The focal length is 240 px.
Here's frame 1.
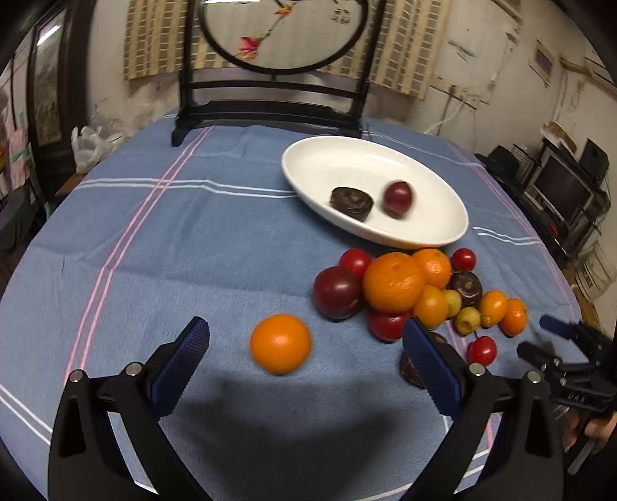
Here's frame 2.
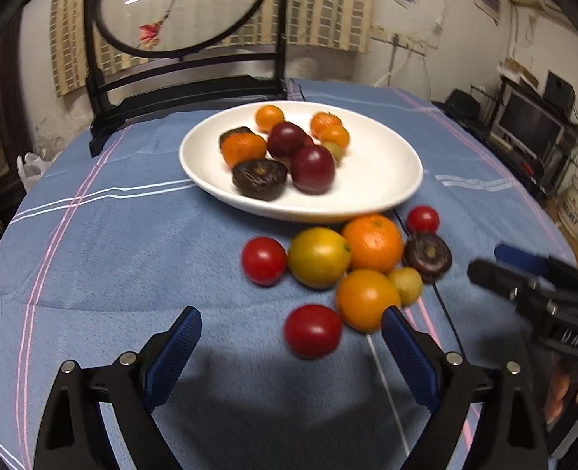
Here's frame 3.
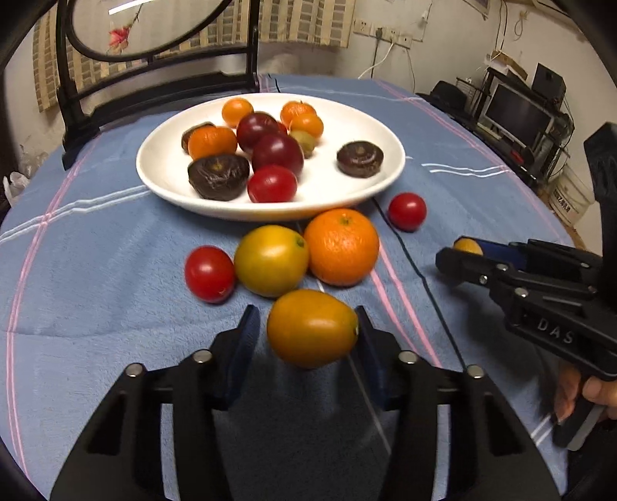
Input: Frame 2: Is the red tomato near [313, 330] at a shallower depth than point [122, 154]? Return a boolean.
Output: True
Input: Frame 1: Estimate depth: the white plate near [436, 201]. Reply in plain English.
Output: The photo places the white plate near [436, 201] at a depth of 31.4 centimetres.
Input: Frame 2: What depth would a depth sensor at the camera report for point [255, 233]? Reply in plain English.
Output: The z-distance from the camera to point [255, 233] is 18.7 centimetres.
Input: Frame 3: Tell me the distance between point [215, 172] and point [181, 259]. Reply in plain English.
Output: The distance of point [215, 172] from point [181, 259] is about 6.5 centimetres.
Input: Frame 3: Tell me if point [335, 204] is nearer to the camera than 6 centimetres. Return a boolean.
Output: False
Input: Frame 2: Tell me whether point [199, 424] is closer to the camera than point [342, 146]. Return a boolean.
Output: True
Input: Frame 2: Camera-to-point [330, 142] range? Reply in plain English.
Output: The depth of point [330, 142] is 23.6 centimetres.
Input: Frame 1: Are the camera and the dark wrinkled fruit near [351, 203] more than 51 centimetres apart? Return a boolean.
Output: False
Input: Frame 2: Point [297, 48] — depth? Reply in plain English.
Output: From where the picture was taken, point [297, 48] is about 84.1 centimetres away.
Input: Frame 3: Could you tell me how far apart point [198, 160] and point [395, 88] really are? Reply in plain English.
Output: The vector from point [198, 160] to point [395, 88] has a length of 64.4 centimetres.
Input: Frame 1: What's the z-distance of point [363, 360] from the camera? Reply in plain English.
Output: Seen from the camera, point [363, 360] lies at a depth of 15.8 centimetres.
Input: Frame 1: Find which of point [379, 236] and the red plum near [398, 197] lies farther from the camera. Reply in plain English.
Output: Out of point [379, 236] and the red plum near [398, 197], the one further from the camera is the red plum near [398, 197].
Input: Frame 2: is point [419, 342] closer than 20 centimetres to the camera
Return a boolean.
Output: True
